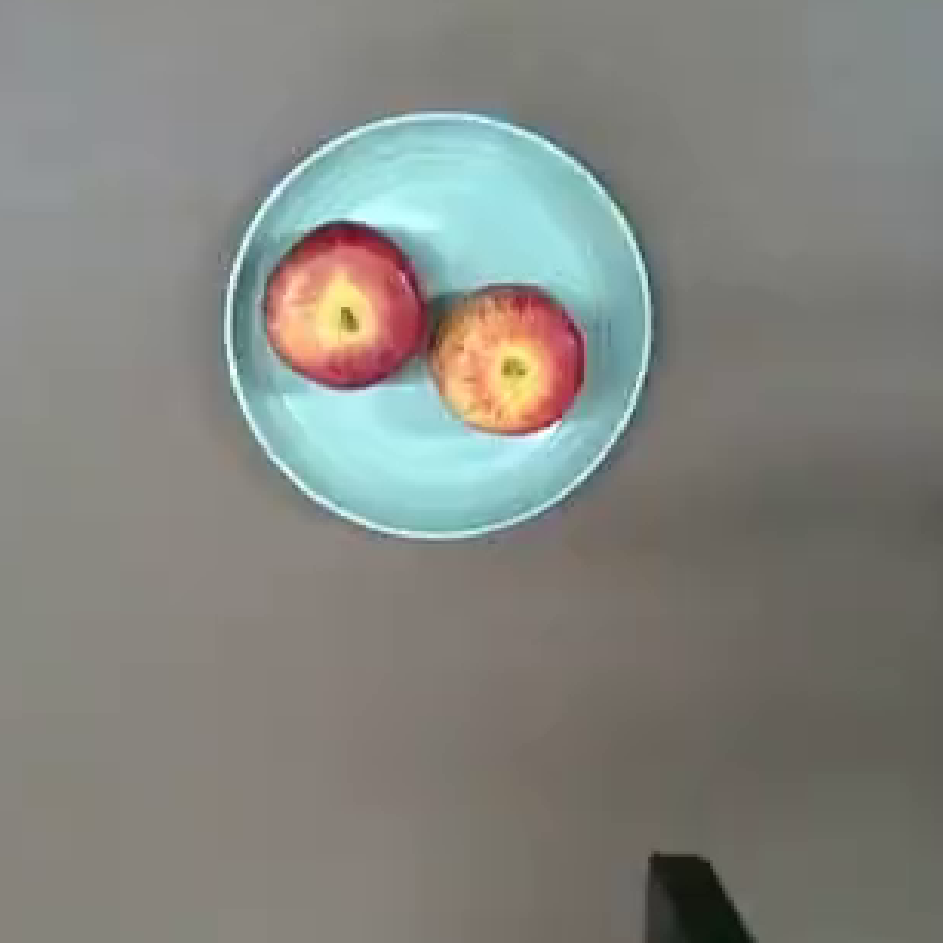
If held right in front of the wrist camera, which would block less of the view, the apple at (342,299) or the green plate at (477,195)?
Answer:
the apple
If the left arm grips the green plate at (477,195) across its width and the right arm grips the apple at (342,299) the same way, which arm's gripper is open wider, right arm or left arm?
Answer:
left arm
